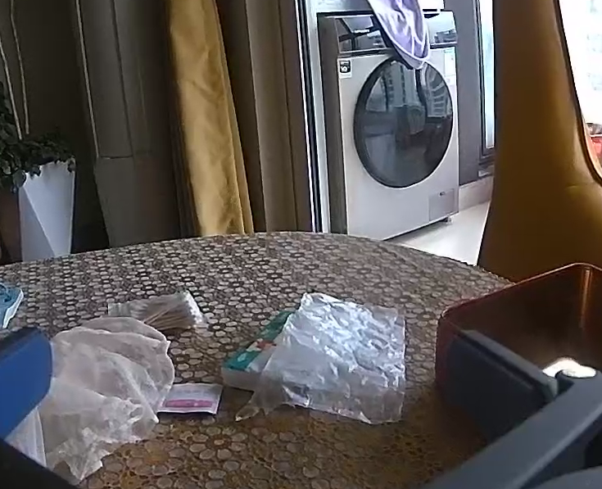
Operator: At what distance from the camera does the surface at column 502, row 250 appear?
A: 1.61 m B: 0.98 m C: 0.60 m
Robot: B: 0.98 m
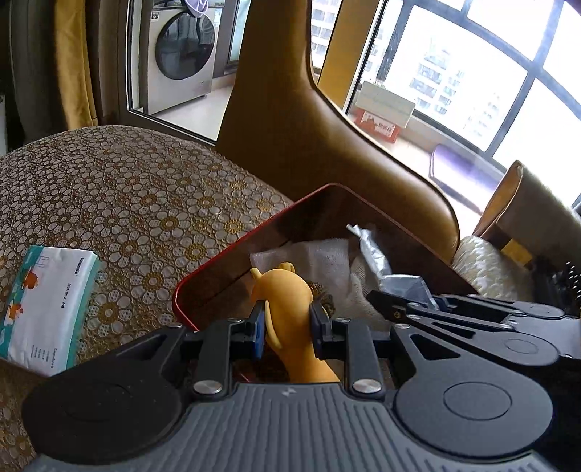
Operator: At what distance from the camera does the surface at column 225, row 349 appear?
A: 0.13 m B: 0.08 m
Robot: B: 0.08 m
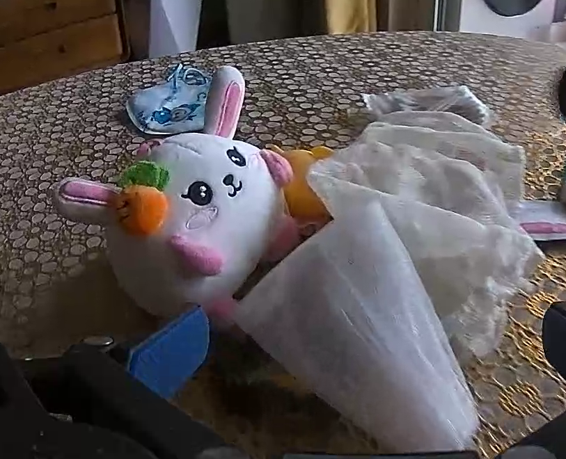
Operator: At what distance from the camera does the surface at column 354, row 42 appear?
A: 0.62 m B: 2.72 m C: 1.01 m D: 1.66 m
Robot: A: 0.62 m
